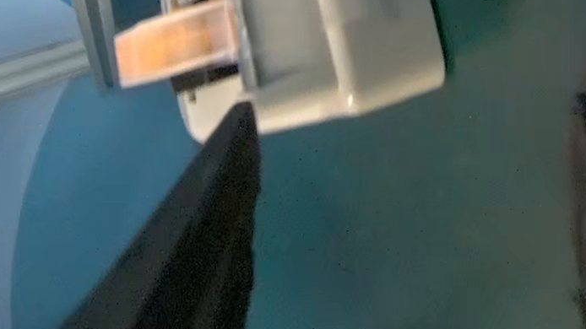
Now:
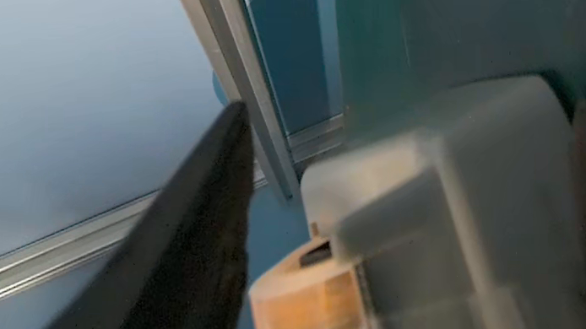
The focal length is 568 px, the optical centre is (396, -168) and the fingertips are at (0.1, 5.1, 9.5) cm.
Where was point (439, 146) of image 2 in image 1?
out of view
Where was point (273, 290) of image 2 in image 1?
[139, 28]
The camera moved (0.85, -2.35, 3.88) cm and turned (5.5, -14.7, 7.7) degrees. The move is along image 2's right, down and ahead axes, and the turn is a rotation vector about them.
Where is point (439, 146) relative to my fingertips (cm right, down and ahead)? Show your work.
Same point in image 1: out of view, so can't triangulate
Depth by eye ≈ 9.6 cm
Right of the camera ≈ 0.7 cm
Down from the camera ≈ 5.0 cm
Offset = (right, down, depth) − fingertips = (0.7, 5.0, 9.6) − (0.1, 5.1, 9.5) = (0.6, -0.1, 0.1) cm
If I closed now, would that point be between the fingertips? yes
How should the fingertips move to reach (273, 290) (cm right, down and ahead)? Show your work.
Same point in image 1: (139, 28)
Lens distortion: small
Corrected for the turn = (139, 28) rotated by (-5.5, 14.7, -7.7) degrees = (323, 97)
Parallax in y = 97 − 290 = -193 px
Pixels from centre = 97 − (-168) = 265 px
Depth = (focal length × move down − pixels from centre × move ahead) / parallax = (568 × (-2.35) − 265 × 3.88) / (-193) = (-1334.8 − 1028.2) / (-193) = -2363 / (-193) = 12.2 cm
Right of the camera ≈ -2.7 cm
Down from the camera ≈ 9.2 cm
Offset = (right, down, depth) − fingertips = (-2.7, 9.2, 12.2) − (0.1, 5.1, 9.5) = (-2.8, 4.1, 2.7) cm
If I closed now, would that point be between the fingertips? no
